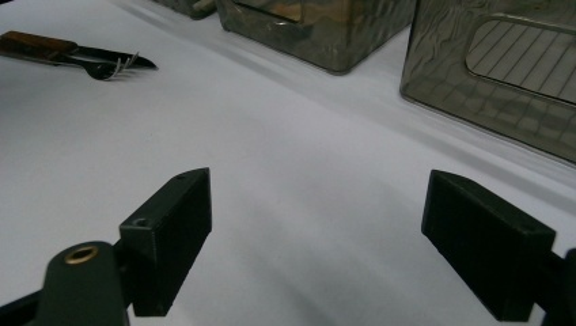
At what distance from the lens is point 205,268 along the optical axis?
13.6 cm

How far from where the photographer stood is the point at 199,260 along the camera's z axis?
139 millimetres

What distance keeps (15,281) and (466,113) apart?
25.3cm

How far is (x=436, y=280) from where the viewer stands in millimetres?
121

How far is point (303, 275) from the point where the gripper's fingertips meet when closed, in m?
0.04

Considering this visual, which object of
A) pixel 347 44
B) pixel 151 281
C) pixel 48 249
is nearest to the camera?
pixel 151 281

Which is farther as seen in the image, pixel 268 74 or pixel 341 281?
pixel 268 74

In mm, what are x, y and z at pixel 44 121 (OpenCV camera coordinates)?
(-186, -33, 224)

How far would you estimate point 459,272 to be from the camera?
8.0cm

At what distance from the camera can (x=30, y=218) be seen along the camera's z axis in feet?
0.54

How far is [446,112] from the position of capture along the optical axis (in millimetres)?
179

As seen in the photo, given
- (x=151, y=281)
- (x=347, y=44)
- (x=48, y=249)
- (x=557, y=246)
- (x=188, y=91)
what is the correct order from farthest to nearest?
(x=188, y=91) → (x=347, y=44) → (x=48, y=249) → (x=557, y=246) → (x=151, y=281)

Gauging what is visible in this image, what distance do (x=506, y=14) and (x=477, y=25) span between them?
1.2cm

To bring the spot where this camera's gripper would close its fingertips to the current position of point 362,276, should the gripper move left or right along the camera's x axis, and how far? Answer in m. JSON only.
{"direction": "right", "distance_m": 0.023}

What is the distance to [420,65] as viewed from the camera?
17.3cm

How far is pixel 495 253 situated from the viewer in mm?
67

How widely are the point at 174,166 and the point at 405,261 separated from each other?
0.448 ft

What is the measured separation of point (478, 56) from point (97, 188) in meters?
0.27

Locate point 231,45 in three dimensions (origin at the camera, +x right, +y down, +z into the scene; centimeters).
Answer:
(-5.0, -10.7, 26.6)

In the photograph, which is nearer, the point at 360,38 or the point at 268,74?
the point at 360,38

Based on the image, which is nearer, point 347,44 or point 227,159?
point 227,159

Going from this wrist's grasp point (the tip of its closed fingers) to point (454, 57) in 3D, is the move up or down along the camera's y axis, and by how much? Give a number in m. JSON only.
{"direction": "up", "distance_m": 0.065}

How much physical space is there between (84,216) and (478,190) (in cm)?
18.5

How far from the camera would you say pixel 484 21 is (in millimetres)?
137

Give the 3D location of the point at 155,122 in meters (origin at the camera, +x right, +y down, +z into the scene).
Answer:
(-0.093, -0.029, 0.207)

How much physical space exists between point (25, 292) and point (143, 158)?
0.09 meters

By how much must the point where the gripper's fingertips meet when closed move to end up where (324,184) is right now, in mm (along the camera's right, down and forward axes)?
(11, 2, 46)
